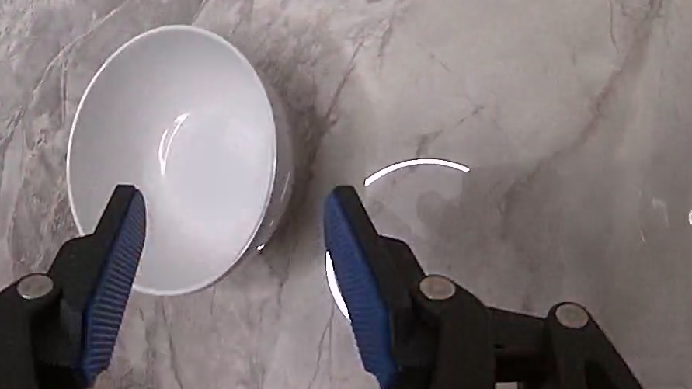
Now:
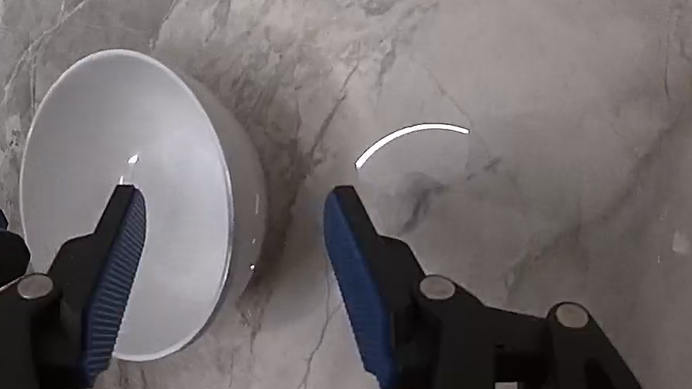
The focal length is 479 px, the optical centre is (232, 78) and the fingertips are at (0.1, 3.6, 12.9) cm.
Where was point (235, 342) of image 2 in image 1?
[264, 294]
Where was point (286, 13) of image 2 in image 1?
[302, 5]
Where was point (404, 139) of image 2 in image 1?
[402, 98]
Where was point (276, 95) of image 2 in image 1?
[295, 71]
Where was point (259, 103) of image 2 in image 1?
[281, 79]
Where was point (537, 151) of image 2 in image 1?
[512, 97]
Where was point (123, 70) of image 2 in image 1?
[174, 43]
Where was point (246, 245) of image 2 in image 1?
[278, 195]
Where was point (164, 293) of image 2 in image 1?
[198, 241]
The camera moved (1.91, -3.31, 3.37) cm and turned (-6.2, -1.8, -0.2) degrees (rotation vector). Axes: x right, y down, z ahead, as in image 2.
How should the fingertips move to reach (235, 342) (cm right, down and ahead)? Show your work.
In image 1: (264, 294)
Lens distortion: too large to triangulate
Estimated depth ≈ 17.8 cm
Right of the camera ≈ 0.1 cm
Down from the camera ≈ 11.0 cm
Offset = (right, down, depth) - fingertips = (0.1, 11.0, 17.8) - (0.1, 3.6, 12.9) = (0.0, 7.4, 4.9) cm
Between the fingers? no
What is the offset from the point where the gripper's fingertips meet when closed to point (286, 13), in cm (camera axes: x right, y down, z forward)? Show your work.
In image 1: (302, 5)
Lens distortion: small
Corrected for the turn = (302, 5) rotated by (6.2, 1.8, 0.2) degrees = (320, -49)
Parallax in y = -49 - 13 = -62 px
Pixels from centre = -49 - 78 = -127 px
Depth = (focal length · move down - pixels from centre · move ahead) / parallax = (479 · (-3.31) - (-127) · 3.37) / (-62) = (-1585.49 - (-427.99)) / (-62) = -1157.5 / (-62) = 18.7 cm
Right of the camera = (x - centre x) · depth / focal length = (286 - 232) · 18.7 / 479 = 2.1 cm
Down from the camera = (y - centre y) · depth / focal length = (13 - 78) · 18.7 / 479 = -2.5 cm
Offset = (right, down, depth) - fingertips = (2.1, -2.5, 18.7) - (0.1, 3.6, 12.9) = (2.0, -6.1, 5.8) cm
Between the fingers? no
